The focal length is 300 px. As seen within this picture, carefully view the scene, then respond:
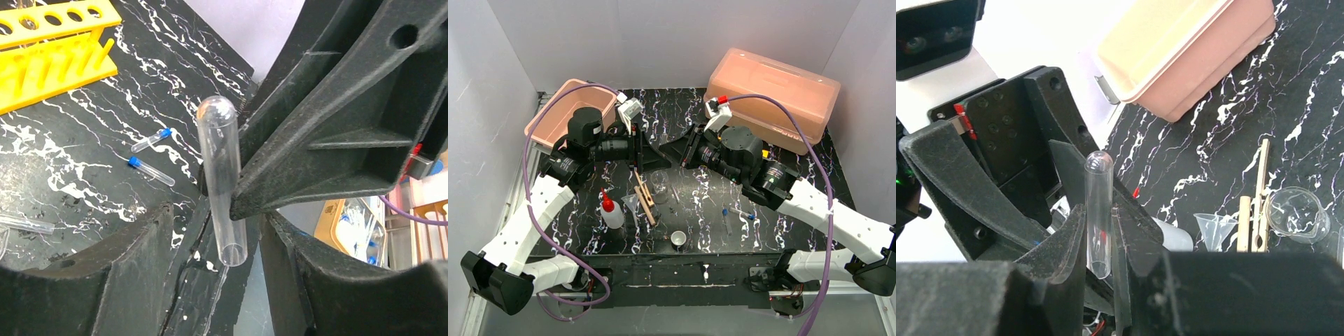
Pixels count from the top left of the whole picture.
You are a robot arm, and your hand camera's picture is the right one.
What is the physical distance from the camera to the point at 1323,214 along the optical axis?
0.392 metres

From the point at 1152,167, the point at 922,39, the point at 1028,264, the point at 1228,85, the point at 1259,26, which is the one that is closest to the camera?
the point at 1028,264

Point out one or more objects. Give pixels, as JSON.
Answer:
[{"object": "small clear funnel", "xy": [1216, 227]}, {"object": "clear uncapped tube", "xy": [1098, 211]}]

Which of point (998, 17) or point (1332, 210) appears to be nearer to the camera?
point (1332, 210)

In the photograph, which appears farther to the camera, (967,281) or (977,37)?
(977,37)

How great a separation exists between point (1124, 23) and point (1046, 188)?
514mm

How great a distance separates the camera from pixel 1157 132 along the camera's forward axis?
630mm

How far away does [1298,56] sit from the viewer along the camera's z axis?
1.617 feet

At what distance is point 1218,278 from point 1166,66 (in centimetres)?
48.3

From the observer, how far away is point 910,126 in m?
0.148

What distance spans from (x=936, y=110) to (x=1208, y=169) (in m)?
0.450

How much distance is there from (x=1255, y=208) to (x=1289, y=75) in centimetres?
22.3

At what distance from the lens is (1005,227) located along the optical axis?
0.139 metres

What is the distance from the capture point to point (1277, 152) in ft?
1.507

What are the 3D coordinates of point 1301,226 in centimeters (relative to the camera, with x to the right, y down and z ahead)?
(23.6, 7.6, 40.5)

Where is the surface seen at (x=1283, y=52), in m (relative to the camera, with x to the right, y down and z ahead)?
(0.268, -0.191, 0.512)

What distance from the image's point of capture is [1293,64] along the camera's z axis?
49.2 cm

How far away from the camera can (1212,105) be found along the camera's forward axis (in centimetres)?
56.6
